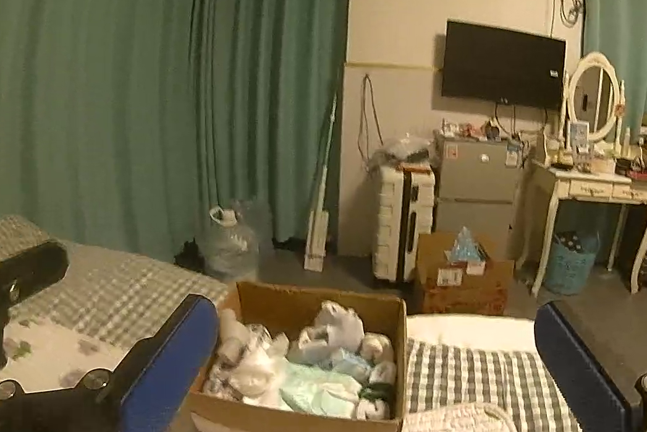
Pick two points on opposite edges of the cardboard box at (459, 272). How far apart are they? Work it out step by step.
True span ~ 44.4 cm
Edge pixels: (415, 271), (512, 275)
Span in pixels = sqrt((512 - 415)**2 + (275 - 271)**2) = 97 px
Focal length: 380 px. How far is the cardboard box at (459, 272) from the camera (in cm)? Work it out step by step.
Depth = focal length * true span / span in pixels = 380 * 44.4 / 97 = 173.9 cm
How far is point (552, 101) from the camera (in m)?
2.053
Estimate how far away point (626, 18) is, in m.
1.858
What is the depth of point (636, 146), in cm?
200.5
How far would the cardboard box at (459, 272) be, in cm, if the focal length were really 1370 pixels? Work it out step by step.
Depth = focal length * true span / span in pixels = 1370 * 44.4 / 97 = 627.1 cm
